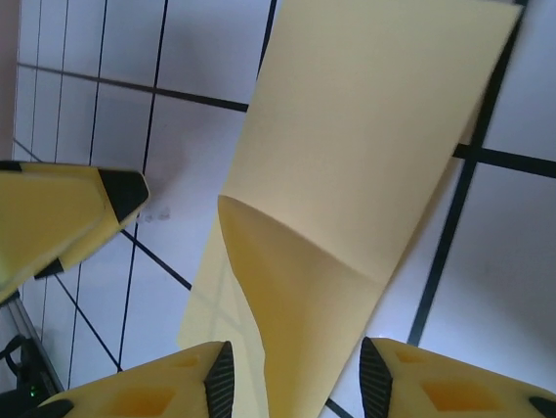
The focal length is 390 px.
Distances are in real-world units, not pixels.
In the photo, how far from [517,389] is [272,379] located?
0.12 meters

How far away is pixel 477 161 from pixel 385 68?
0.04 metres

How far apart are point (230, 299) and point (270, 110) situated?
91 millimetres

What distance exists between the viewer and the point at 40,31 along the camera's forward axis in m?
0.44

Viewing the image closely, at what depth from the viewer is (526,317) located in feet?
0.32

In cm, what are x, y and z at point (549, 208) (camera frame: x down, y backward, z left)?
(0.0, -9.4, -6.8)

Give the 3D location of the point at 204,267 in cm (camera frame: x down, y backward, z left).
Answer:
(3.1, -20.5, 3.9)

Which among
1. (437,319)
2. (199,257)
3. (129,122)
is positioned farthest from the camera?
(129,122)

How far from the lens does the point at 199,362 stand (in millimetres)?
78

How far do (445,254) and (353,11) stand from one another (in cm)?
9.0

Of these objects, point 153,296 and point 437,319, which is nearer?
point 437,319

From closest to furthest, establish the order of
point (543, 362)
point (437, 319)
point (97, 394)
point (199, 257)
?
point (97, 394) < point (543, 362) < point (437, 319) < point (199, 257)

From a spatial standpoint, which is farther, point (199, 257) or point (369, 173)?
point (199, 257)

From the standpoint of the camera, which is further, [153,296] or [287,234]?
[153,296]

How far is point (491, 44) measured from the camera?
104 mm

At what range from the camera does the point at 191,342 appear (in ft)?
0.70

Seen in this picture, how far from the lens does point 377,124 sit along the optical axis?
0.427 ft

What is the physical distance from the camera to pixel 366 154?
133 millimetres

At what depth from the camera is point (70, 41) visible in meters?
0.36

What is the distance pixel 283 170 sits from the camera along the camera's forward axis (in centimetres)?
16.2

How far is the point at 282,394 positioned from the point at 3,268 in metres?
0.11

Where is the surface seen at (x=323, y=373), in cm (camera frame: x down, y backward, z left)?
(6.3, -14.6, -1.8)

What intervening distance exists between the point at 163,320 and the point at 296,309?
115 millimetres
